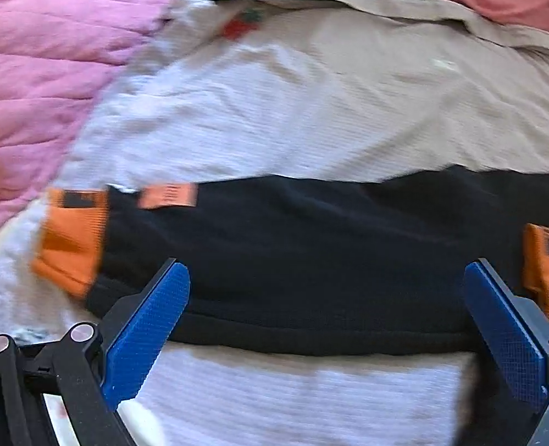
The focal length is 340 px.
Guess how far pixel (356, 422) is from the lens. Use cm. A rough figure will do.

Its depth is about 18 cm.

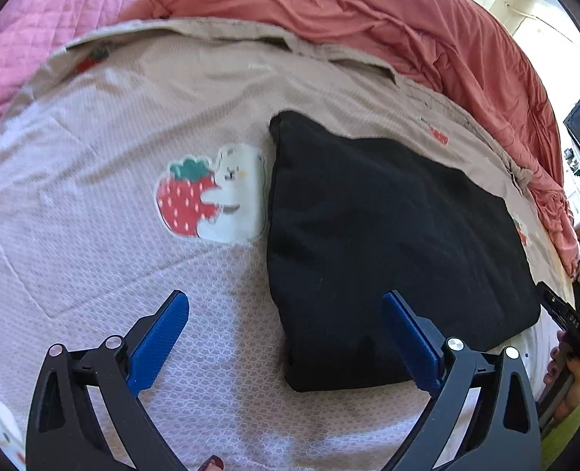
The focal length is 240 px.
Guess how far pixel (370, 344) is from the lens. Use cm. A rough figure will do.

Its depth is about 11 cm.

